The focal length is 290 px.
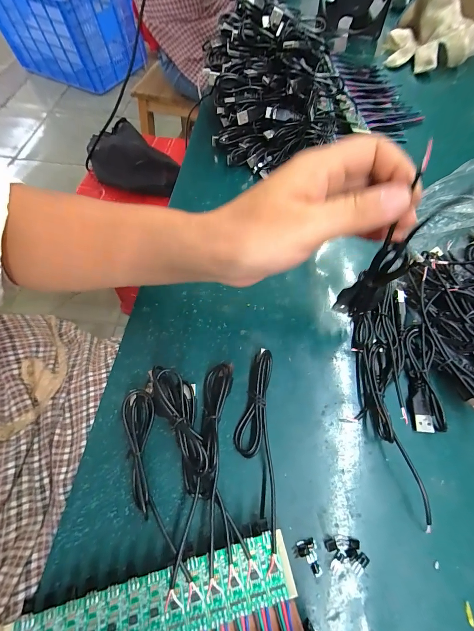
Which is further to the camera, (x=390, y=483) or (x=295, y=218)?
(x=390, y=483)

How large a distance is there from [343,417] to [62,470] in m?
0.27

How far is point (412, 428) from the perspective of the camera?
23.6 centimetres

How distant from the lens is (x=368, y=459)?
0.23 m

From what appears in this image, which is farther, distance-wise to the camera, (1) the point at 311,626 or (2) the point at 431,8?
(2) the point at 431,8

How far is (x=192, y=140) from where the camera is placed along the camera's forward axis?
1.392ft

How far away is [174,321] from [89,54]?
2.10 meters

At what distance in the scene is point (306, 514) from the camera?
21.5cm

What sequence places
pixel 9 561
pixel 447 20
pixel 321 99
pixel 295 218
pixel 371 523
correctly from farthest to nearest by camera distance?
pixel 447 20 > pixel 321 99 > pixel 9 561 > pixel 371 523 > pixel 295 218

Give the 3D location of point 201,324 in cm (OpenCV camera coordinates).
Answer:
(-3.2, 0.8, 27.7)

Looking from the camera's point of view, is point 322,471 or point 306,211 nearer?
point 306,211

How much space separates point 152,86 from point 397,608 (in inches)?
46.14

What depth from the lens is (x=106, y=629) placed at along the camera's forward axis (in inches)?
7.21

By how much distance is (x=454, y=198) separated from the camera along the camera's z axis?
281mm

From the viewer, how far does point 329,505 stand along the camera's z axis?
8.53 inches

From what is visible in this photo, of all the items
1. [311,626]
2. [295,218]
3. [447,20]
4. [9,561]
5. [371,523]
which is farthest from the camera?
[447,20]

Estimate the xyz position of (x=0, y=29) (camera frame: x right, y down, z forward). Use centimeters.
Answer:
(-144.1, -175.1, 175.1)

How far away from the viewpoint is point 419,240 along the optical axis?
30.4cm

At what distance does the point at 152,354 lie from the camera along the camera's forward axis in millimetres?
264

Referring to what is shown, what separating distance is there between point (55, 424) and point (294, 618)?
271mm

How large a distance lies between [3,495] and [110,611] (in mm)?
144

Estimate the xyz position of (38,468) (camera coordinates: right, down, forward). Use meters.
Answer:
(-0.193, 0.148, 0.308)

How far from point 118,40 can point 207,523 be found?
2294 millimetres
